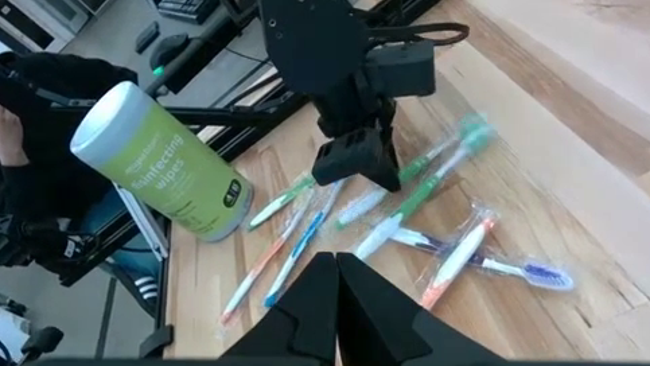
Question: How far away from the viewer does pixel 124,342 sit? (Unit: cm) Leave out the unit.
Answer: 220.1

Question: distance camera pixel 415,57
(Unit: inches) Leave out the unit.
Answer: 14.9

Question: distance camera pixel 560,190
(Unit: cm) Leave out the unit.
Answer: 35.4

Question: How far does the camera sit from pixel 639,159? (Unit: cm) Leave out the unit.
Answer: 33.4

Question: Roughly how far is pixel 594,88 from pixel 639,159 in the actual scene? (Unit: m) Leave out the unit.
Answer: 0.085

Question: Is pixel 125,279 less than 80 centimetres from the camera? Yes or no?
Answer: No

